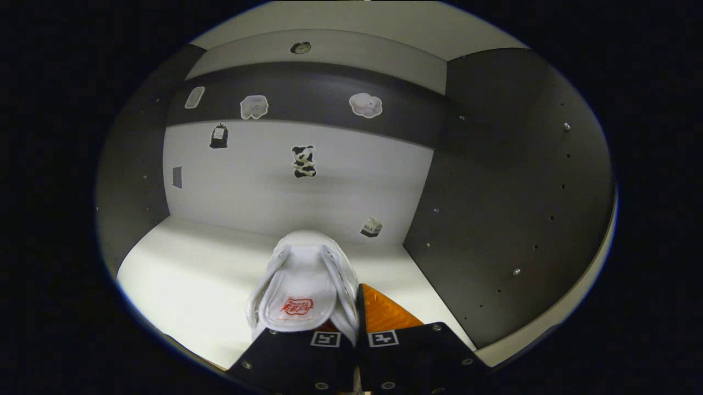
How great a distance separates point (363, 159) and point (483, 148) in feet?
0.58

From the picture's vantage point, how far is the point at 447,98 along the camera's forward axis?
0.22m

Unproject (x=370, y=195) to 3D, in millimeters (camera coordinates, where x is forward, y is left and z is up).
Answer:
(289, -30, 13)

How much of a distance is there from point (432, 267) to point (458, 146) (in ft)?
0.70

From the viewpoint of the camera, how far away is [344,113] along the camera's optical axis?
0.741 ft

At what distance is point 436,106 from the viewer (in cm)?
23.3

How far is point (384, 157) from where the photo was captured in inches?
10.41

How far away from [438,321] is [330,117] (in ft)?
1.16

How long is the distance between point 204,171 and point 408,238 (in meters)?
0.41

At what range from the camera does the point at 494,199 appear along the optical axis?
149mm

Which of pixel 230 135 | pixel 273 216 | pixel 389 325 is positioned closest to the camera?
pixel 389 325

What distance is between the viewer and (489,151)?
0.515 ft

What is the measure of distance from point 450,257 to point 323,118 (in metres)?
0.29

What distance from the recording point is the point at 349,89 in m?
0.21

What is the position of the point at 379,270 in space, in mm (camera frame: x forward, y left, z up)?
(263, -44, -126)

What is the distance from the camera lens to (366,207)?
0.976ft

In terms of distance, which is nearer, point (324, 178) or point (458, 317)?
point (458, 317)

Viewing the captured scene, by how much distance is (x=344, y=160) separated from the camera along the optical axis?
0.26 m

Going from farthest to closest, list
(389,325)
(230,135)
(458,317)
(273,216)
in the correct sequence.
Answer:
(273,216)
(230,135)
(458,317)
(389,325)

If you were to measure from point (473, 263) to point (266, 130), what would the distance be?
344mm

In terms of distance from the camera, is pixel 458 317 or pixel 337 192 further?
pixel 337 192

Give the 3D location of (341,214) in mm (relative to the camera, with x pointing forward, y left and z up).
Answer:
(296, 19, -24)

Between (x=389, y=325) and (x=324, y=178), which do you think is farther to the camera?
(x=324, y=178)
